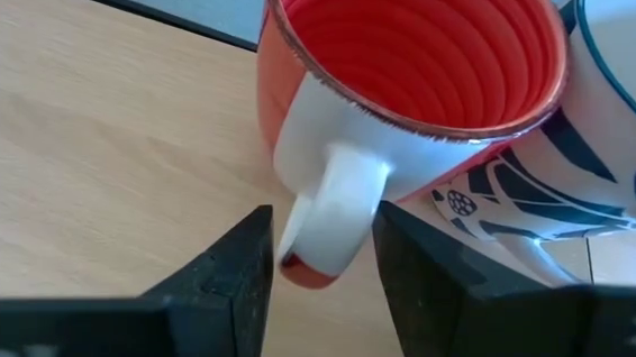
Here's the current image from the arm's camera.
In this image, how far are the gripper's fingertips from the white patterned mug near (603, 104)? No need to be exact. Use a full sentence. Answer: The white patterned mug near (603, 104) sits 0.08 metres from the gripper's fingertips.
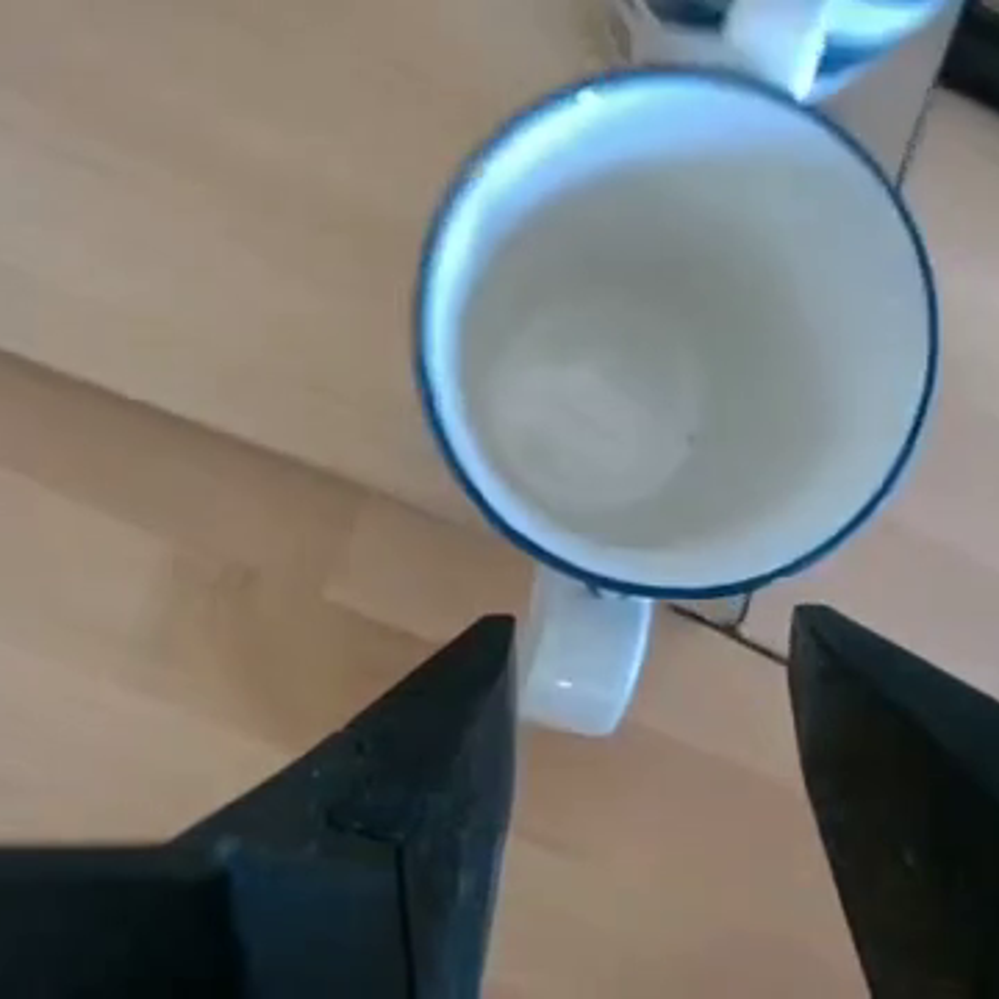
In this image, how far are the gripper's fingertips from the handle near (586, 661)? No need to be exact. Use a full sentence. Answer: The handle near (586, 661) sits 0.04 metres from the gripper's fingertips.
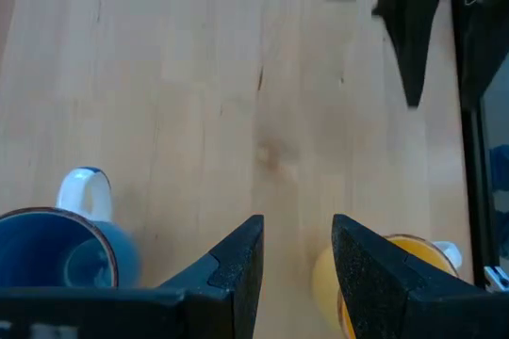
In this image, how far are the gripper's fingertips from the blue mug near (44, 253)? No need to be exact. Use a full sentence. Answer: The blue mug near (44, 253) sits 0.21 metres from the gripper's fingertips.
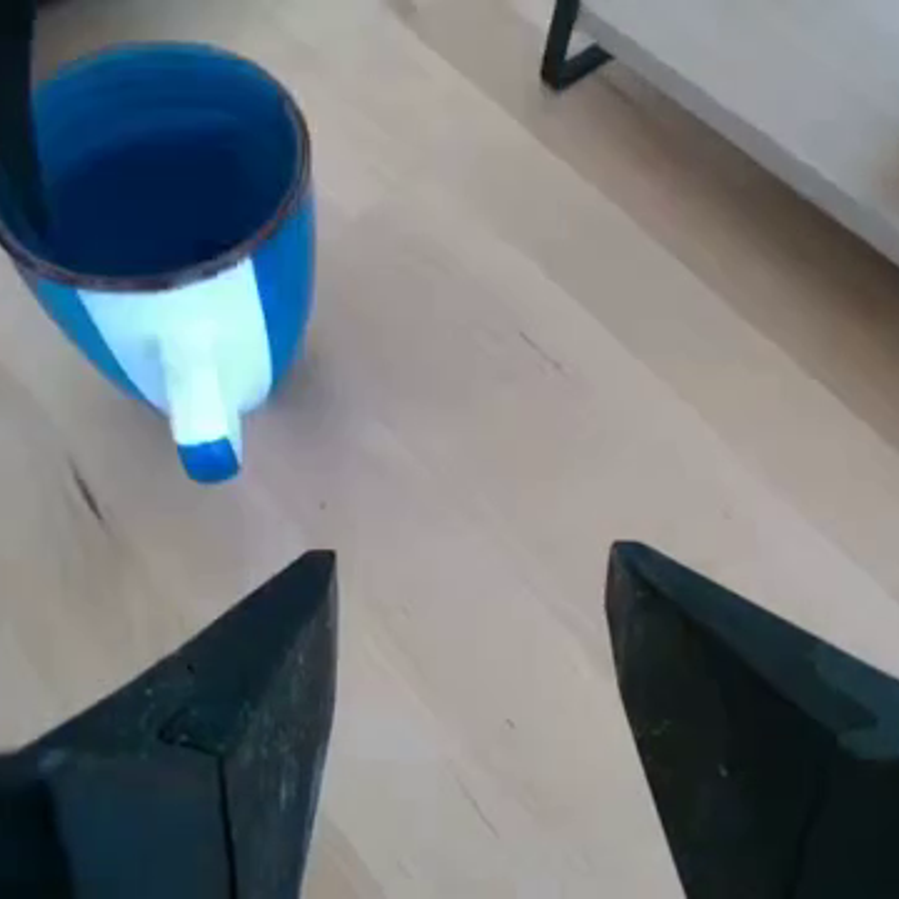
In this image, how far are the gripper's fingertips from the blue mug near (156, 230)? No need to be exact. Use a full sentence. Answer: The blue mug near (156, 230) sits 0.20 metres from the gripper's fingertips.
